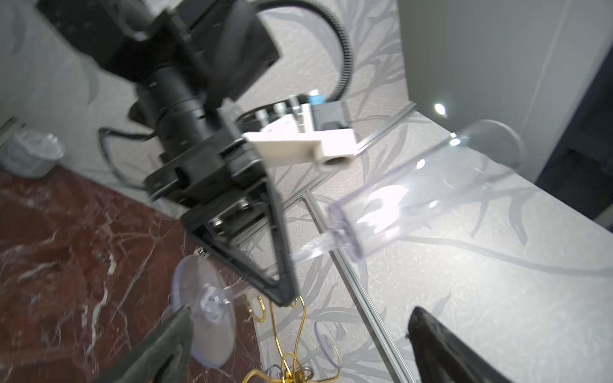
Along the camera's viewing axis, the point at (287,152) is 0.167 m out.
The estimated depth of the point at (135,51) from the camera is 0.164 m.
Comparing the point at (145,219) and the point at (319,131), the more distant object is the point at (145,219).
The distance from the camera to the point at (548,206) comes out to 0.556 m.
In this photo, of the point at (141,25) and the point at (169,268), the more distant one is the point at (169,268).
